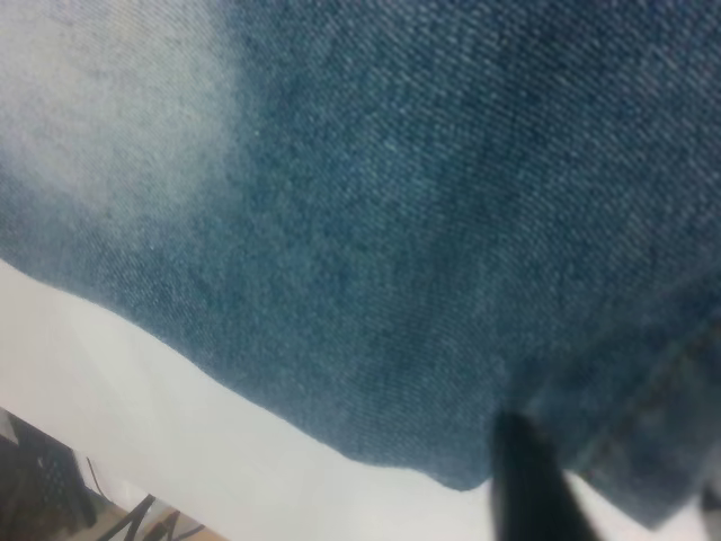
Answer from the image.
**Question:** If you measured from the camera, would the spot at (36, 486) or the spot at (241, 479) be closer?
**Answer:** spot at (241, 479)

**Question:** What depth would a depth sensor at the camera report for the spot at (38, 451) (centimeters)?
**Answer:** 122.1

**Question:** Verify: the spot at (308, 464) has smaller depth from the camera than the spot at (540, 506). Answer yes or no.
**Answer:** No.

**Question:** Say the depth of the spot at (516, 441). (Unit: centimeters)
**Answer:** 11.1

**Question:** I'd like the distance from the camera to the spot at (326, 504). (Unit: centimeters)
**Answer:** 21.0

